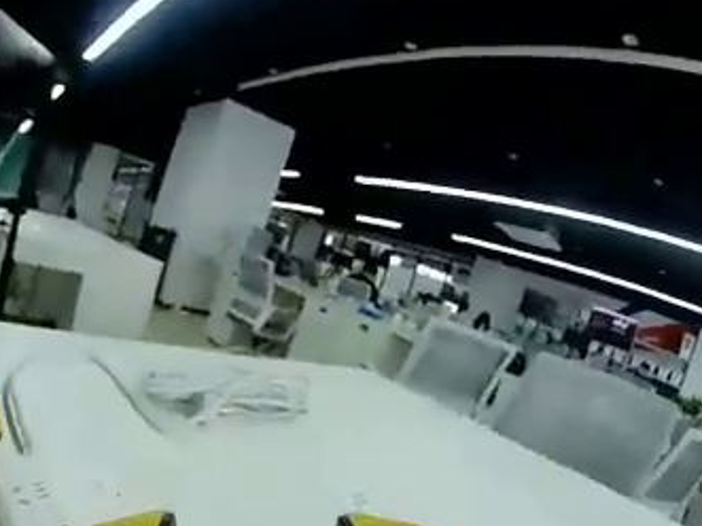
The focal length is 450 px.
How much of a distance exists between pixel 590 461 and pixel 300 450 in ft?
2.50

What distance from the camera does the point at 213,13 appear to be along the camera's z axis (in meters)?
3.19

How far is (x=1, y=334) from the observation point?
1.532ft

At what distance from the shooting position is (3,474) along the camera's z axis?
7.76 inches

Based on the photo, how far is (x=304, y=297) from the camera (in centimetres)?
327.6

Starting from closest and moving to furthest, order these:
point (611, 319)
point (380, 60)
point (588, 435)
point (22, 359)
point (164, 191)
point (22, 359)
point (588, 435)
point (380, 60)
point (611, 319)
point (164, 191)

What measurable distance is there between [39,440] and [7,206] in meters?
1.45

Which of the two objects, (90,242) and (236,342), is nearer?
(90,242)

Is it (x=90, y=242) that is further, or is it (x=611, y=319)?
(x=611, y=319)

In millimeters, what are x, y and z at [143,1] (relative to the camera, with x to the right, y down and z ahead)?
(-1465, -2116, 2787)

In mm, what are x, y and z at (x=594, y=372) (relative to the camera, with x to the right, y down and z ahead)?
(611, 239, 960)

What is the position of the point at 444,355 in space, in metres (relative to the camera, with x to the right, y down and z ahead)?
(0.393, 0.368, 1.798)

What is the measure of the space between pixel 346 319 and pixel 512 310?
2.78 m

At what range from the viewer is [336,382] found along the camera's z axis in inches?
33.88

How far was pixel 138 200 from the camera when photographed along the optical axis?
16.205 ft

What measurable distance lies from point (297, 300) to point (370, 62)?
1.97 meters

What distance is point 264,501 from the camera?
34.0 centimetres

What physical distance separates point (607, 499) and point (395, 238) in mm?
4766

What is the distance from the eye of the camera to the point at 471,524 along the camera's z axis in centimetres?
41.3

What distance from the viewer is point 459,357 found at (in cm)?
180.6

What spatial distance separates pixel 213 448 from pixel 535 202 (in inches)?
187.83

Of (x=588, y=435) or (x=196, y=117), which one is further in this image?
(x=196, y=117)

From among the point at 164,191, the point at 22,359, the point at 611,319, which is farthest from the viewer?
the point at 164,191
